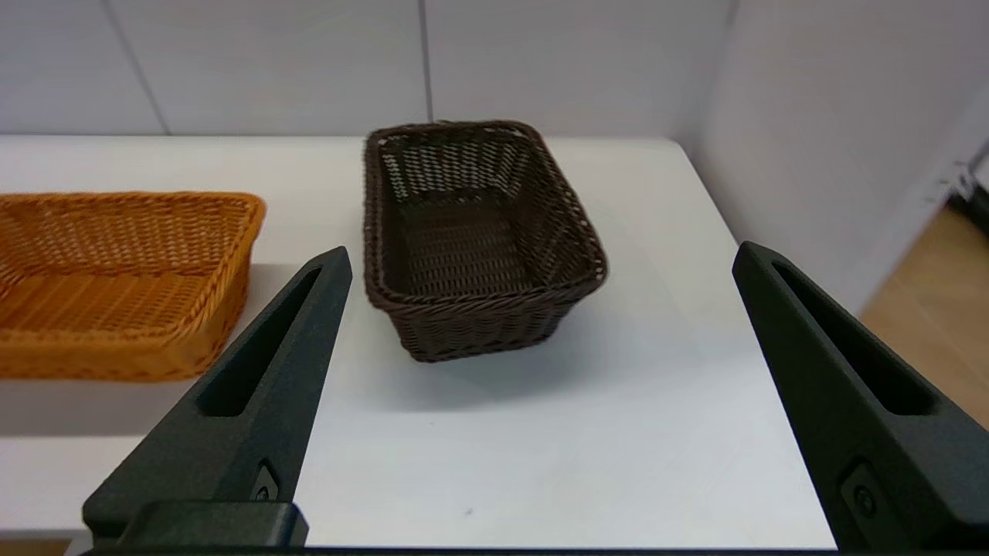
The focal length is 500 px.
Should the orange basket at (x=125, y=263) be slid right or left to be centred horizontally, assuming the camera doesn't move? Format: JSON
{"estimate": "right"}

Does the dark brown basket at (x=485, y=255) measure less than 10 cm in width? Format: JSON
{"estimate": false}

Would a person carrying the orange basket at (x=125, y=263) over to the dark brown basket at (x=485, y=255) have to move it toward the right or the left side of the photo? Format: JSON
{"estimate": "right"}

